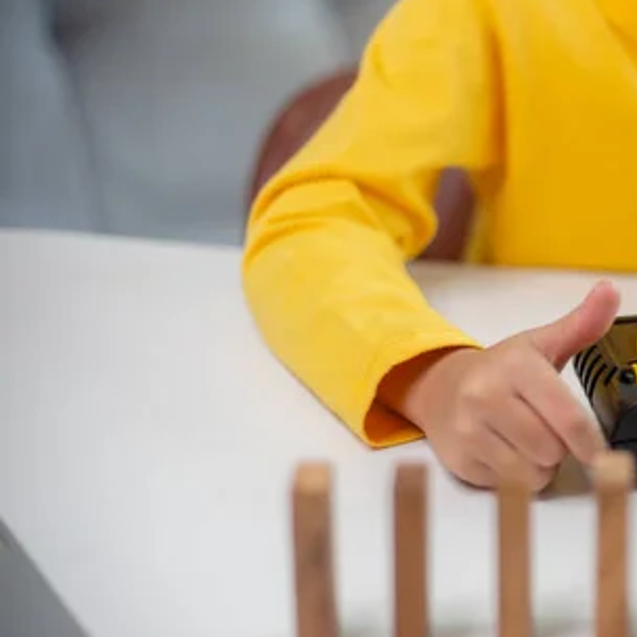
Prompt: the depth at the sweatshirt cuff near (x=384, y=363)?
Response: 108.8 centimetres

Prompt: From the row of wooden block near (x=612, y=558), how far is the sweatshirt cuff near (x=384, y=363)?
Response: 22.7 centimetres

